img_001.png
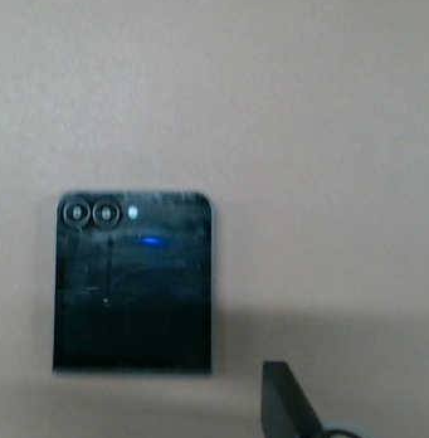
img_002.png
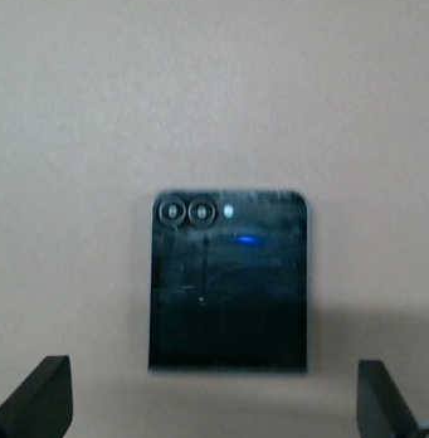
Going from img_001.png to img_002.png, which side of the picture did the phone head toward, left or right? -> right
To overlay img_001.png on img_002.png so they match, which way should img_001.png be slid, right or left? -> right
